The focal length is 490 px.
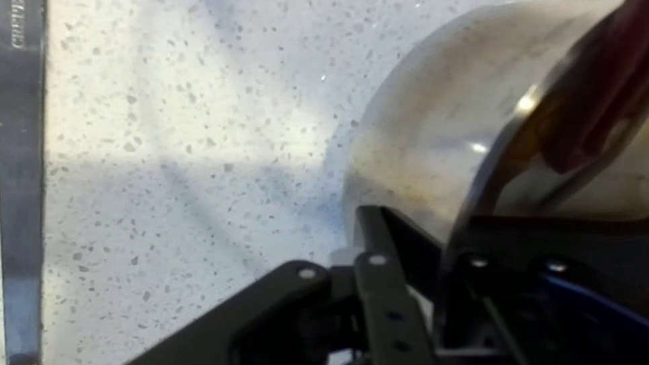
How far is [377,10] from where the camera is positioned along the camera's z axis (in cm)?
22.2

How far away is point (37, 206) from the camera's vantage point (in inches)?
8.12

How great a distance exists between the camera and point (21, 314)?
0.220 meters

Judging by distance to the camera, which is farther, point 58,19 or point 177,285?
point 177,285

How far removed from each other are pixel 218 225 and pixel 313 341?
0.403ft

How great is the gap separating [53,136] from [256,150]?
0.282ft

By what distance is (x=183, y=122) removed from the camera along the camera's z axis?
21.3 centimetres

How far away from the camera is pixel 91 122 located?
20.2cm

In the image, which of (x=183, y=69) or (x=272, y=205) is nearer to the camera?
(x=183, y=69)

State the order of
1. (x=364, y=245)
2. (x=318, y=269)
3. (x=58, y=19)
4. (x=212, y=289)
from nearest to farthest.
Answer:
1. (x=318, y=269)
2. (x=364, y=245)
3. (x=58, y=19)
4. (x=212, y=289)

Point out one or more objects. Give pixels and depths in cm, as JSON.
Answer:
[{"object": "crepe ladle", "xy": [19, 158], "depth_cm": 19.8}]

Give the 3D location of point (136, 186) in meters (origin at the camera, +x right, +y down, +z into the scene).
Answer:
(-0.084, 0.002, 0.216)

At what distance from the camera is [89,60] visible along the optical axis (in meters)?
0.194

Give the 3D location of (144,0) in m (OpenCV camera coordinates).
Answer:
(-0.072, -0.073, 0.193)

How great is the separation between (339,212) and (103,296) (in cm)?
12.1

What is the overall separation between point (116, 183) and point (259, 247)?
0.074 meters

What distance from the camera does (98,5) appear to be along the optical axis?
18.9 centimetres

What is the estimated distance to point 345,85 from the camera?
0.229 m
